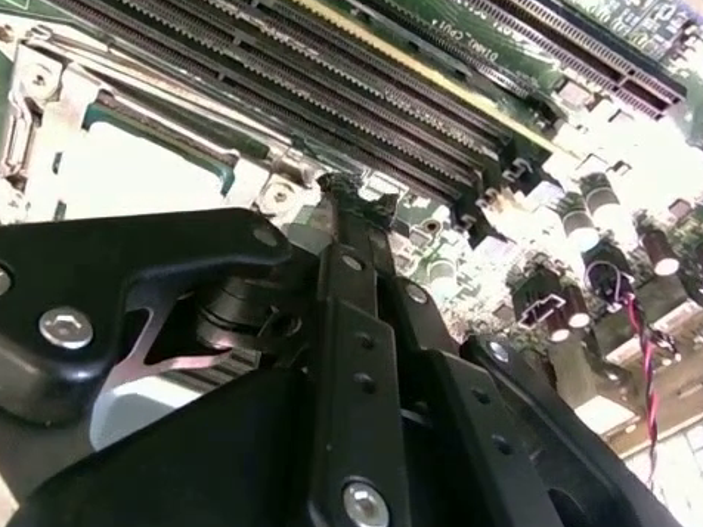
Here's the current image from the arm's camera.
Where along the depth axis is the point at <668, 163>, counting from the camera?
Answer:
0.158 m
Where along the depth axis is the point at <5, 154>, counting from the camera?
Answer:
0.158 m
Where along the depth axis is the point at <197, 191>, counting from the camera?
Answer:
0.162 m
Where along the depth axis is the point at <34, 95>, counting from the camera?
Answer:
0.145 m
